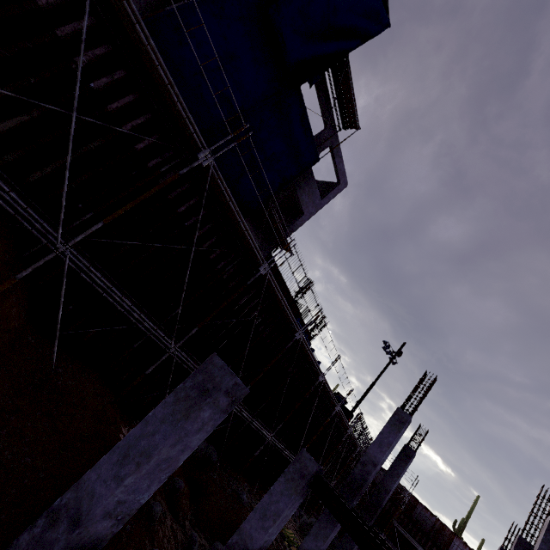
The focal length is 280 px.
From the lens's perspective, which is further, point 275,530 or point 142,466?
point 275,530

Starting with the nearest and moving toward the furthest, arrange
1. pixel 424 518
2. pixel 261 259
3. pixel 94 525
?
pixel 94 525, pixel 261 259, pixel 424 518

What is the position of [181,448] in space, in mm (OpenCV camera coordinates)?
(-1328, 2466, 3916)

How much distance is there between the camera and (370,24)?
14.6 meters

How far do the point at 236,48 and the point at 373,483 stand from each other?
143 ft

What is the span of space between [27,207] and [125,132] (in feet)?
10.5

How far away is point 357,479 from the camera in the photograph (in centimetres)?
1068

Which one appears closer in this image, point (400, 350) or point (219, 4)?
point (219, 4)

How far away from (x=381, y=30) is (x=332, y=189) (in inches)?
354

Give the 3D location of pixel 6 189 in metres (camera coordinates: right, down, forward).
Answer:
(-4.88, -1.55, 5.00)

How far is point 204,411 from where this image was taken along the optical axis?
3.95 meters

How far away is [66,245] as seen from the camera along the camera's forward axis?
5809 mm

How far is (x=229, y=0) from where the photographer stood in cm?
1047

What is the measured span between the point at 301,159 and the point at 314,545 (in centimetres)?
1683

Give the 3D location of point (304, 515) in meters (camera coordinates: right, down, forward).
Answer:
(2.28, 18.49, 21.17)

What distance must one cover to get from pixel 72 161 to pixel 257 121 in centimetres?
849

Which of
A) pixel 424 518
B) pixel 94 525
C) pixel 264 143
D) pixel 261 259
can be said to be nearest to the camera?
pixel 94 525

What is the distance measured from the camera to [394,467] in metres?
14.5

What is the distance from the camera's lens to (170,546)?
268 inches

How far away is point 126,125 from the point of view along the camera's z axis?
7117 millimetres

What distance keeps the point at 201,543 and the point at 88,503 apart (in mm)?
7381

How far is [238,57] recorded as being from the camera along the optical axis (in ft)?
37.2
